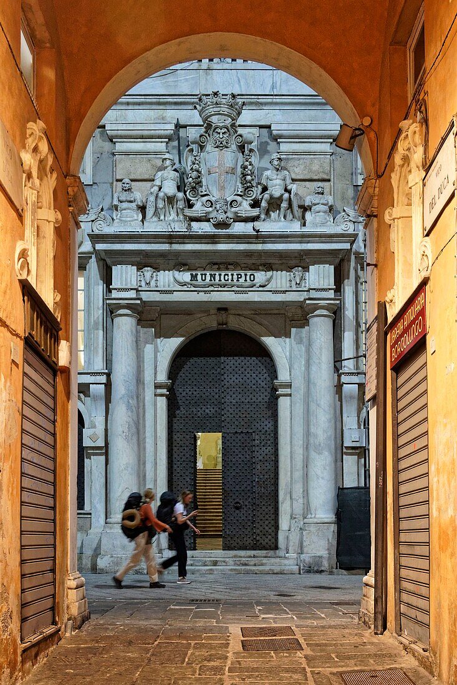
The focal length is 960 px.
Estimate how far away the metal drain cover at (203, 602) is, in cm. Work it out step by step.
Endpoints: (189, 601), (221, 601)
True size: about 36.6 cm
Apparent size = 221 - 189 = 32 px
Depth = focal length * true size / apparent size = 960 * 36.6 / 32 = 1098.0 cm
